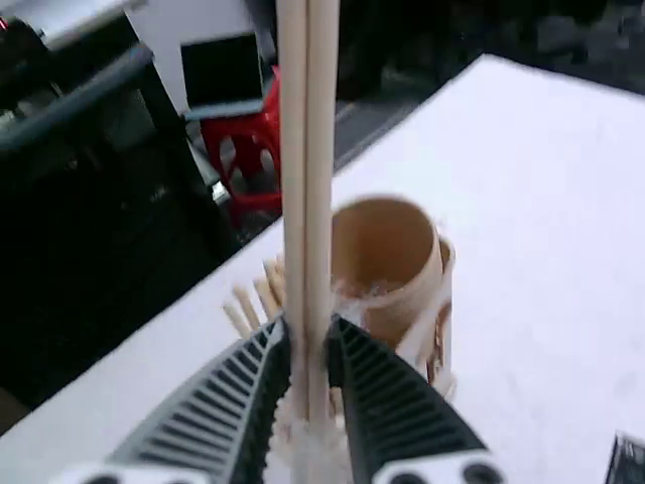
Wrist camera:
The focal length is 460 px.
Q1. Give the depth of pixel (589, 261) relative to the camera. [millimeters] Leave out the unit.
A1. 407

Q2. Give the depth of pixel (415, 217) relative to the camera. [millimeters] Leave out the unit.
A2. 290

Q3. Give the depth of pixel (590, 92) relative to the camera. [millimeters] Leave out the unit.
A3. 535

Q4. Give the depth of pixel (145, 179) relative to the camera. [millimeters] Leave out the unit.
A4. 609

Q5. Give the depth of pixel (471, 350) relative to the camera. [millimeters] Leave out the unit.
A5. 379

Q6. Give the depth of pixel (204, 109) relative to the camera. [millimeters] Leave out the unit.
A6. 1082

